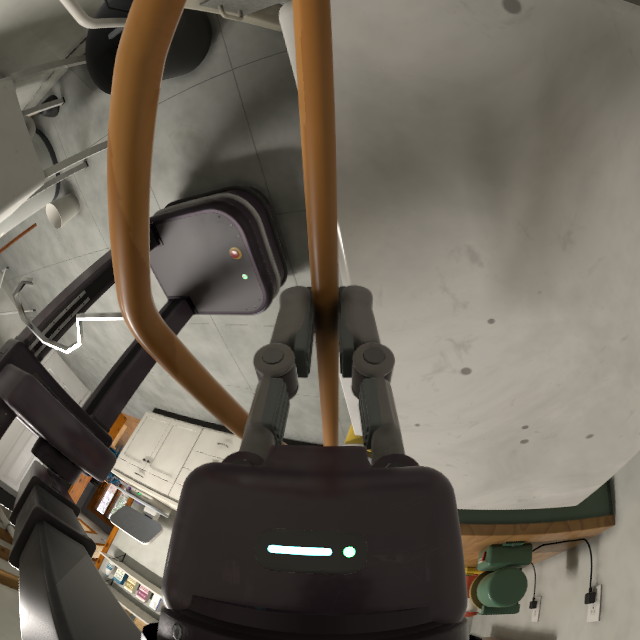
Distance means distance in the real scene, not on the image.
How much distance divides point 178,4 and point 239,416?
0.187 metres

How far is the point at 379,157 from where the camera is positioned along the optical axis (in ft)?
0.686

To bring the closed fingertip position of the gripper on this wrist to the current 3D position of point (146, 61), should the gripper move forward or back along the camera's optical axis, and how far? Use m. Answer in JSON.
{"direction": "back", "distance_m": 0.063}

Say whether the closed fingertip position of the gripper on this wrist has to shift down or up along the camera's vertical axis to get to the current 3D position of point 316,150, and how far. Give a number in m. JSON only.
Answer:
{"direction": "up", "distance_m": 0.046}

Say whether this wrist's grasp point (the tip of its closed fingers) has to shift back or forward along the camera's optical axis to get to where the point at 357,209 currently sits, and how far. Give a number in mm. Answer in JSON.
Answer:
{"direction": "forward", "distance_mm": 122}

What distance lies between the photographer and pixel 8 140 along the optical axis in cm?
53.7

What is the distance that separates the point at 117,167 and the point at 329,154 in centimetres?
6.5

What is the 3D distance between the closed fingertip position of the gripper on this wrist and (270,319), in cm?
153.2

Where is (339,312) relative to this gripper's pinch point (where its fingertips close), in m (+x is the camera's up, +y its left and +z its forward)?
(0.003, -0.005, -0.005)

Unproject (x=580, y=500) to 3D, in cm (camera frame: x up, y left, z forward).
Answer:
(-42.6, -61.5, 48.8)

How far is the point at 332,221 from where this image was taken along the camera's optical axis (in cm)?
9.4

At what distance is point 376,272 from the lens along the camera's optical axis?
0.908 feet

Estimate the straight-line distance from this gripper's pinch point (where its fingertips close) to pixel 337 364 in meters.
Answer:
0.028

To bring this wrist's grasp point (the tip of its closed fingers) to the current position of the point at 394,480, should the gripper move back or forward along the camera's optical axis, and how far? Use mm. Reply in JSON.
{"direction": "back", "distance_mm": 66}

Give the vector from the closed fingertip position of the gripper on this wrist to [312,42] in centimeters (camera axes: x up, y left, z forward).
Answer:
(6.8, 0.4, -6.2)

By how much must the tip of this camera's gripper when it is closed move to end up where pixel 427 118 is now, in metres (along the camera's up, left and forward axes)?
(0.137, -0.071, 0.060)

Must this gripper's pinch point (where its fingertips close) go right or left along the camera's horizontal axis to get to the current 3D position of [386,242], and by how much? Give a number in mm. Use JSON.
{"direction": "right", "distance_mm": 53}

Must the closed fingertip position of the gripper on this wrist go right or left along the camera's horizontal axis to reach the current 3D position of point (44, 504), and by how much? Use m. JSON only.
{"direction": "left", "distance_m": 0.319}

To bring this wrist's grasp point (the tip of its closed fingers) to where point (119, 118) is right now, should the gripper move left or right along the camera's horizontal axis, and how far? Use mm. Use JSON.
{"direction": "left", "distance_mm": 60}

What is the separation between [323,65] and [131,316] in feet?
0.379
